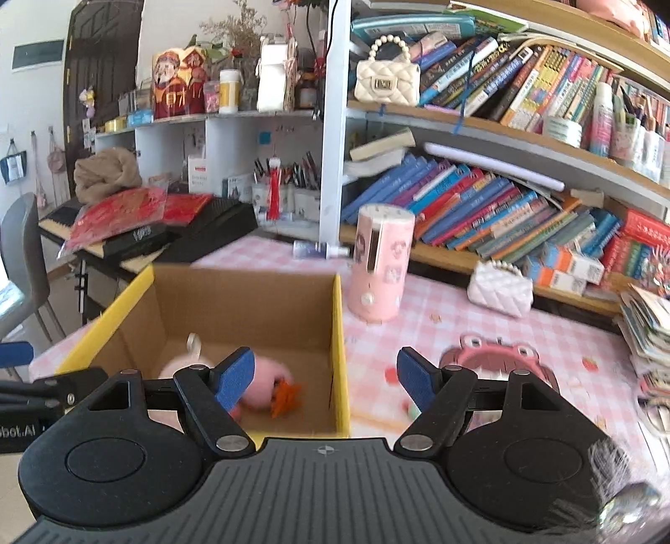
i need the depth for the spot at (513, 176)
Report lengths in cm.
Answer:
The spot at (513, 176) lies at roughly 53.1cm from the camera.
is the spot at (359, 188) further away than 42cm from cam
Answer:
yes
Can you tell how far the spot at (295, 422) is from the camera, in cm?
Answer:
The spot at (295, 422) has a depth from the camera of 30.7cm.
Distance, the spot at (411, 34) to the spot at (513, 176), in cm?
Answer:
A string stretched from the spot at (411, 34) to the spot at (513, 176) would measure 35.9cm.
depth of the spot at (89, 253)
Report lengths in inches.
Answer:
The distance from the camera to the spot at (89, 253) is 25.3in.
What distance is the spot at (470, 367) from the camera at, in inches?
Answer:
From the lens, the spot at (470, 367) is about 15.3in away.
